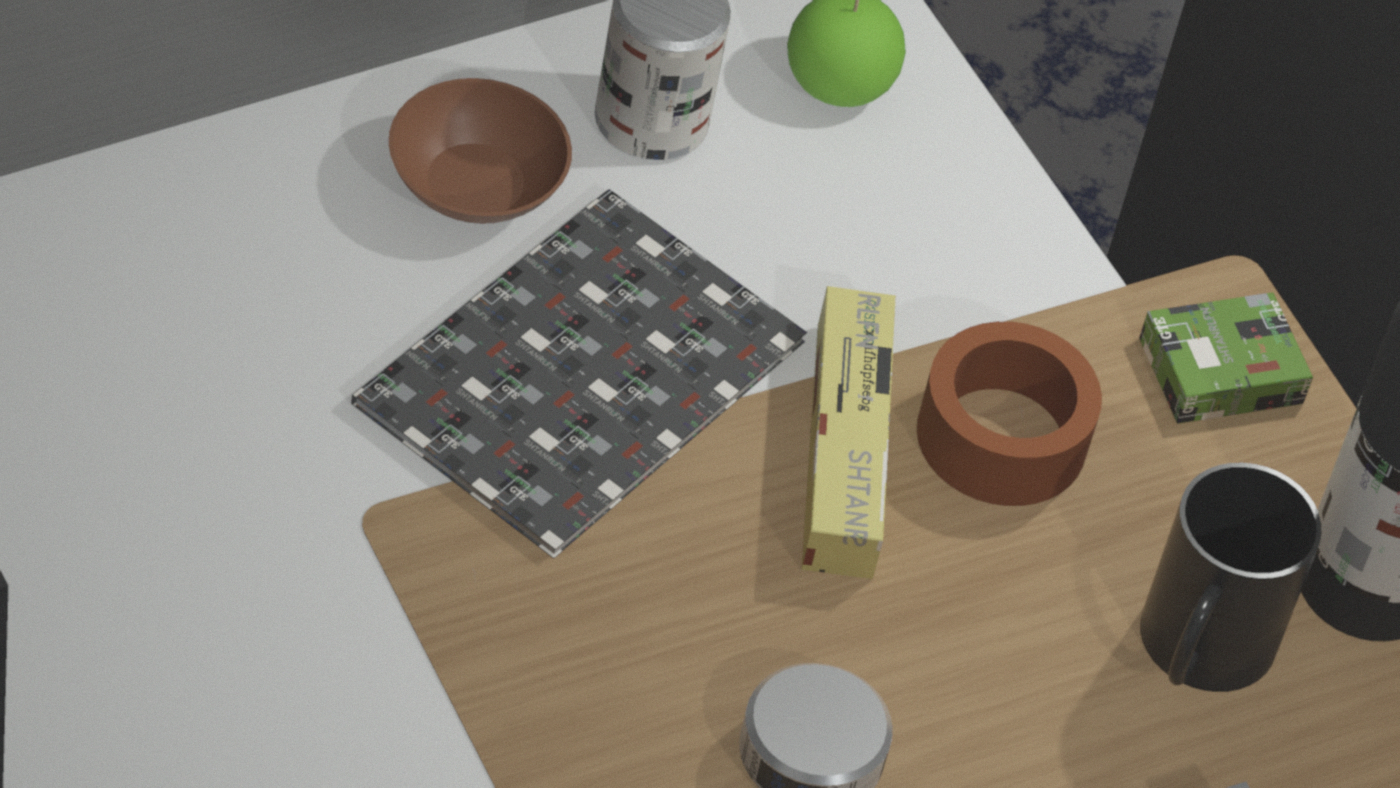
Checking: how far is the box at <849, 433> from my camera right now? Report lengths in feet.
Around 9.1 feet.
From this vantage point, how far off is the book at <579, 371>? Report lengths in feet.
9.2 feet or so.
What's the distance from my viewpoint to the can at <660, 75>? Report lengths in feet.
Estimated at 9.5 feet.
Could you check which is nearer to the camera, the point at <1190, 259> or the point at <642, 277>?
The point at <642, 277>, it seems.
how about the point at <930, 618>, is it farther than 22 feet from the camera
Return a boolean.
false
how far away is the box at <849, 433> from the can at <660, 75>
Report lengths in feet.
The distance is about 0.9 feet.
Could you work out the distance between the point at <642, 277> and the point at <809, 768>? Report lengths in feet.
Close to 1.3 feet.
